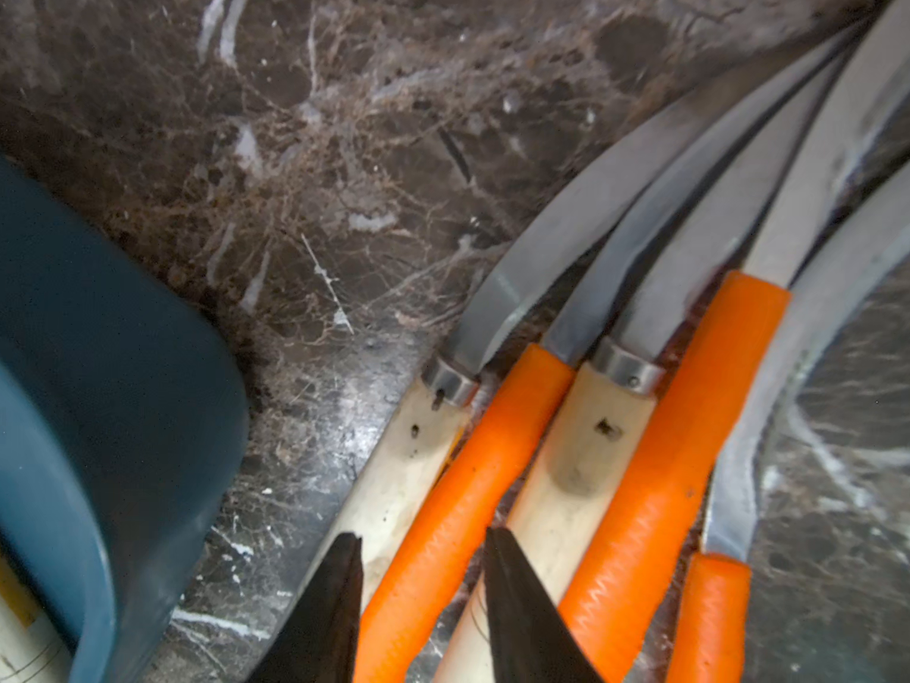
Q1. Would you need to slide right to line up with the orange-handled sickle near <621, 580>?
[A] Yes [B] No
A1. A

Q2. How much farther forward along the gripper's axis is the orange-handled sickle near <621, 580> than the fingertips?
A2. 1.0cm

